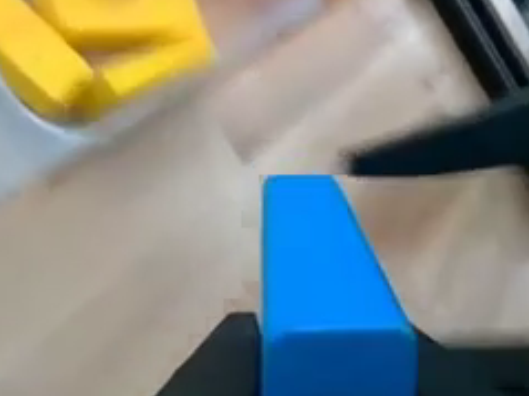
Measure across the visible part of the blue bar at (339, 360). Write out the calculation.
Actual size: about 1.6 cm
Opposite edges: (262, 360), (417, 360)
Size in the image = 417 - 262 = 155 px
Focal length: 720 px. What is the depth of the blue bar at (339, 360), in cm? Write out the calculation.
Distance = focal length * actual size / size in the image = 720 * 1.6 / 155 = 7.4 cm
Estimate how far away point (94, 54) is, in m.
0.330
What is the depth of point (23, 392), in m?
0.263
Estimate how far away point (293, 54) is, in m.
0.453
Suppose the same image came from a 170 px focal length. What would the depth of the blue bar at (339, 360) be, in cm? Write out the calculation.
Distance = focal length * actual size / size in the image = 170 * 1.6 / 155 = 1.8 cm
